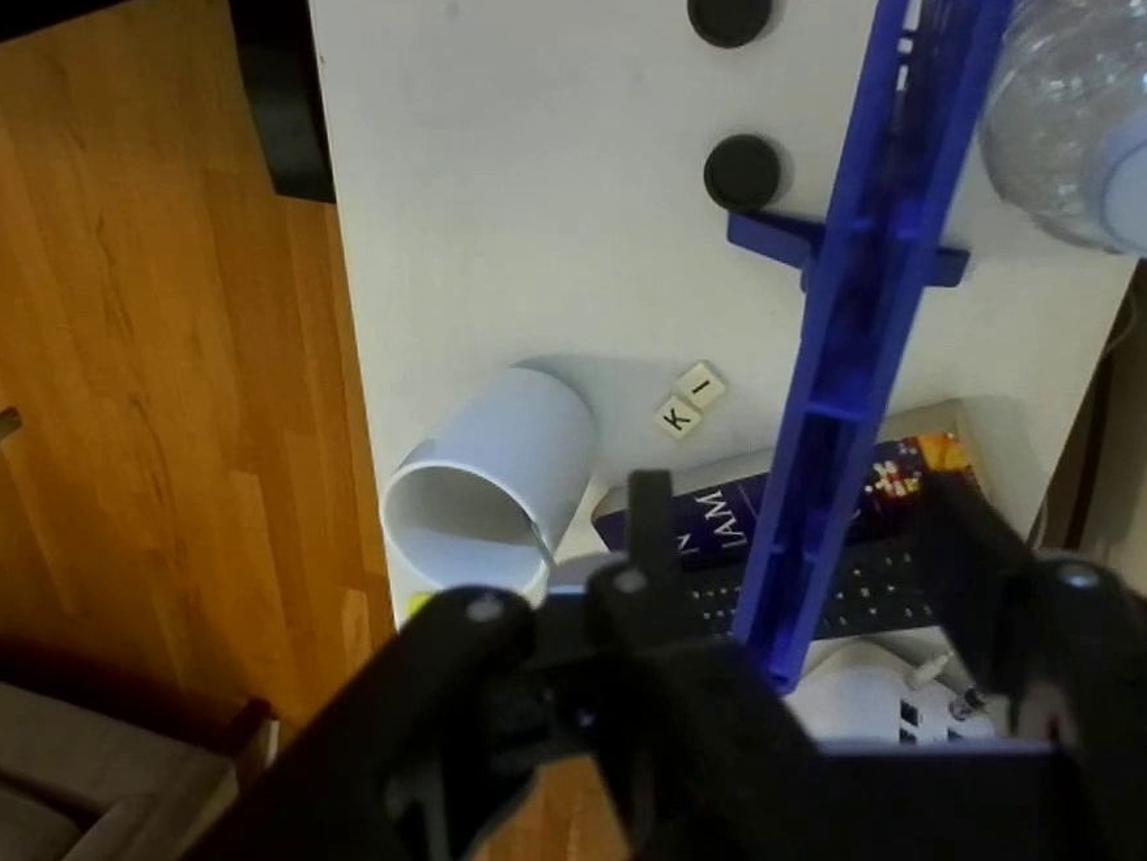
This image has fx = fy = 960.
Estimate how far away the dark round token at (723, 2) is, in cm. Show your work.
Real size: about 3.2 cm
Edges: (687, 2), (772, 2)
Size in the image = 772 - 687 = 85 px
Distance from the camera = focal length * real size / size in the image = 960 * 3.2 / 85 = 36.1 cm
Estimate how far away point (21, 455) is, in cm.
163.6
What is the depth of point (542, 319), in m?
0.467
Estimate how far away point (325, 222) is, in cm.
120.4
